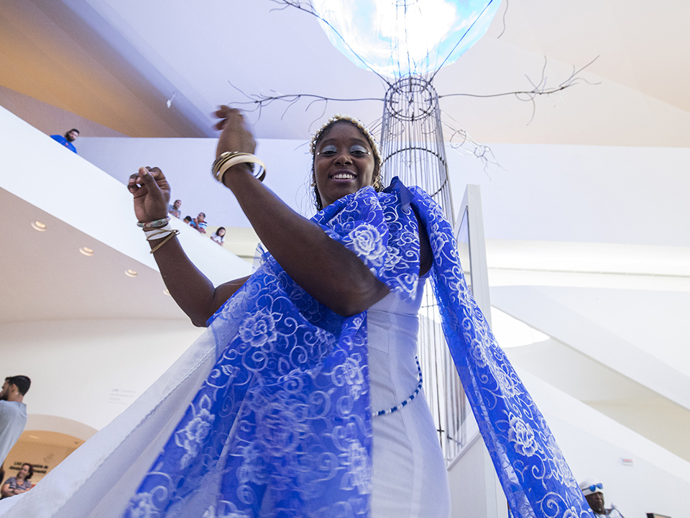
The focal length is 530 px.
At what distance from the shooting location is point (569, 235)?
20.9ft

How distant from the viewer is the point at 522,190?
6.65 metres

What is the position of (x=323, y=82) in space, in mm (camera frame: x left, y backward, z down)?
(289, -7012, -2316)

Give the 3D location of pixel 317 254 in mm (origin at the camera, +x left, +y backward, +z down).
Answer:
(32, -609, -5)

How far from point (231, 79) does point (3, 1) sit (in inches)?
122

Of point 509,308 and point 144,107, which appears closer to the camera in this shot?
point 509,308

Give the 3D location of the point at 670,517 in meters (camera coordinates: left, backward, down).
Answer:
(-4.19, -6.93, 3.32)

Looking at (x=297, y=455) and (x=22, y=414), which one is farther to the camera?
(x=22, y=414)

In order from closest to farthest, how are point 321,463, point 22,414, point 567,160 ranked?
1. point 321,463
2. point 22,414
3. point 567,160

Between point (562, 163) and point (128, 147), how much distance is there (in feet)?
19.8

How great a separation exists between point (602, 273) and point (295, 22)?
207 inches

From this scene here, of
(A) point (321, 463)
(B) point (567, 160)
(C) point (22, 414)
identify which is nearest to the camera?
(A) point (321, 463)

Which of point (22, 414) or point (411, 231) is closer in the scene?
point (411, 231)

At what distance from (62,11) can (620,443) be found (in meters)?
9.36

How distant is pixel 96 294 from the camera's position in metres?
6.40

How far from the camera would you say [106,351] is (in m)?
6.82

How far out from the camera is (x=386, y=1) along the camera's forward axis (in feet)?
4.91

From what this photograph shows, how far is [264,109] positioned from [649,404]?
777 cm

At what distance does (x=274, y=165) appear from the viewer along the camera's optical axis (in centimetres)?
717

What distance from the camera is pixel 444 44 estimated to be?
60.8 inches

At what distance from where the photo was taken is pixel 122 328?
7.00 m

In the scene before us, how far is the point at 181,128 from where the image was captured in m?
8.58

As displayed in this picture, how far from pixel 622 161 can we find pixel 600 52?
1.35 metres
